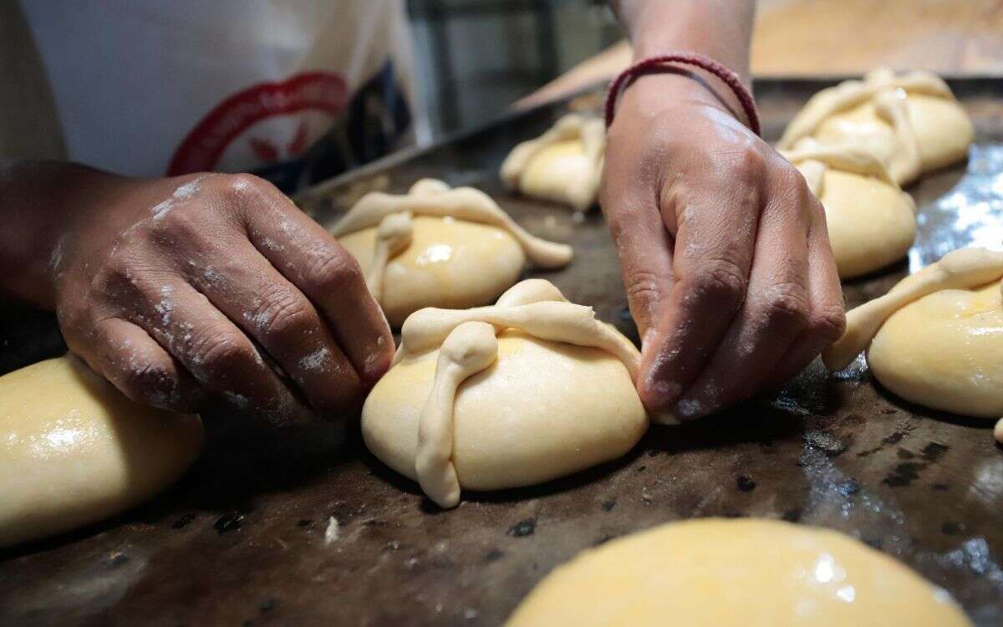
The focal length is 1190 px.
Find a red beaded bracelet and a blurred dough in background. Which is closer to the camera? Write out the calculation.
Red beaded bracelet: pixel (684, 60), depth ~ 48.1 cm
Blurred dough in background: pixel (857, 206), depth ~ 53.2 cm
Depths: 48.1 < 53.2
Answer: red beaded bracelet
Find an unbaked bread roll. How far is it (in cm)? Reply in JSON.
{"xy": [505, 395], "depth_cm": 40.8}
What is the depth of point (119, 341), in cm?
39.5
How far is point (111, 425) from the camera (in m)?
0.422
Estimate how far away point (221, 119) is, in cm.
59.4
